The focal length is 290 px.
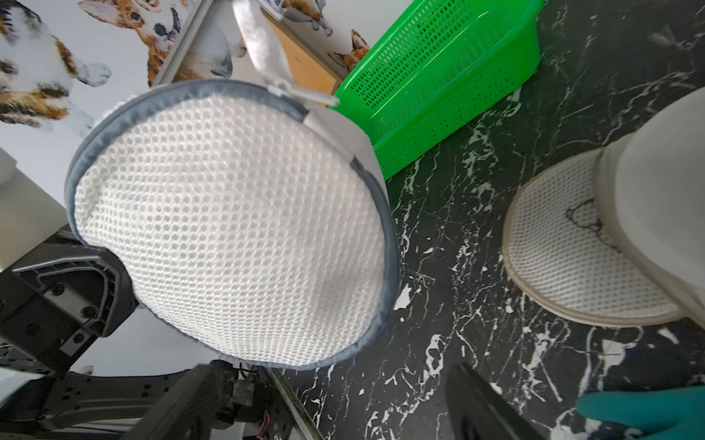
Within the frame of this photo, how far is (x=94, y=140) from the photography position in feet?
0.347

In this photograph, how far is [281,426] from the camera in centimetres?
48.8

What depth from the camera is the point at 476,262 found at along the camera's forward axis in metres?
0.360

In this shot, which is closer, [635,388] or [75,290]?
[75,290]

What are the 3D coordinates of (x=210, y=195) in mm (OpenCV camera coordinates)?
(-54, -9, 106)

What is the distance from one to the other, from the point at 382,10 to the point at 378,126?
0.238m

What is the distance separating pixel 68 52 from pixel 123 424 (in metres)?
0.691

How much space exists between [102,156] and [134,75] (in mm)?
716

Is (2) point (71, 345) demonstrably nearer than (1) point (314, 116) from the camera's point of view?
No

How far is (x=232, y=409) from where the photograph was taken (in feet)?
1.614

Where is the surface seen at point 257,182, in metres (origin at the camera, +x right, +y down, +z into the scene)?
(-0.036, -0.013, 0.105)

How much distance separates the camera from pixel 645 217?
0.726ft

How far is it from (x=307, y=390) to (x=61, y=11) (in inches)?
33.70

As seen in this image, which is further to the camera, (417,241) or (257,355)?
(417,241)

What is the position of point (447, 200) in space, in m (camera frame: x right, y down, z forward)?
(0.135, -0.026, 0.426)

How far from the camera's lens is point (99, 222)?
4.79 inches

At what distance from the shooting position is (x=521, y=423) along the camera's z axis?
0.071 m

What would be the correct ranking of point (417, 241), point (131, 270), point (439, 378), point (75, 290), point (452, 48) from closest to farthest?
1. point (131, 270)
2. point (75, 290)
3. point (439, 378)
4. point (417, 241)
5. point (452, 48)

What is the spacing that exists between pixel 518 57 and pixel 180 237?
0.419 metres

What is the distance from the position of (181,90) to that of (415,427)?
37.9 centimetres

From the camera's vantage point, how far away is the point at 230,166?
0.102 metres

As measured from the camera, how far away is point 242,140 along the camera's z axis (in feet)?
0.328

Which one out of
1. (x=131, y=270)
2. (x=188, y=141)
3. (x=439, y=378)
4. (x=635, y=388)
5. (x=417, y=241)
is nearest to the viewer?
(x=188, y=141)
